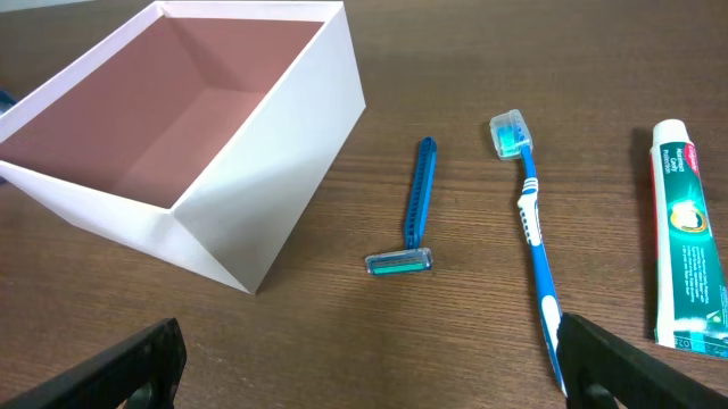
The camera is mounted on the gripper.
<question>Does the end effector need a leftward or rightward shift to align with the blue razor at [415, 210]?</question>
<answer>The lateral correction needed for the blue razor at [415, 210] is to the right.</answer>
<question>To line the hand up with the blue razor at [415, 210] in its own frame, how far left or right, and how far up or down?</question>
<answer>The in-plane displacement from the gripper axis to the blue razor at [415, 210] amounts to 3.6 cm right and 3.5 cm down.</answer>
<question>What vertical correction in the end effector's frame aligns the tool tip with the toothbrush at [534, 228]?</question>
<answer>For the arm to point straight at the toothbrush at [534, 228], its up/down shift in the end effector's frame is 3.2 cm down.</answer>
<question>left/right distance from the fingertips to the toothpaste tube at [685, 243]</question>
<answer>The horizontal offset in the image from the tool tip to the toothpaste tube at [685, 243] is 16.6 cm right.</answer>
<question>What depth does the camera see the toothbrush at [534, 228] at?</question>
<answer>The toothbrush at [534, 228] lies at roughly 21.5 cm from the camera.</answer>
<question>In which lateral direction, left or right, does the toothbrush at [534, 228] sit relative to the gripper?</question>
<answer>The lateral correction needed for the toothbrush at [534, 228] is to the right.</answer>
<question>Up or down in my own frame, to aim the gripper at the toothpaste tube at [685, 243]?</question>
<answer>To aim directly at the toothpaste tube at [685, 243], the end effector must shift, in its own frame, down.</answer>
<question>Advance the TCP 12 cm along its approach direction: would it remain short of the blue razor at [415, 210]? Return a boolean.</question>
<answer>True</answer>
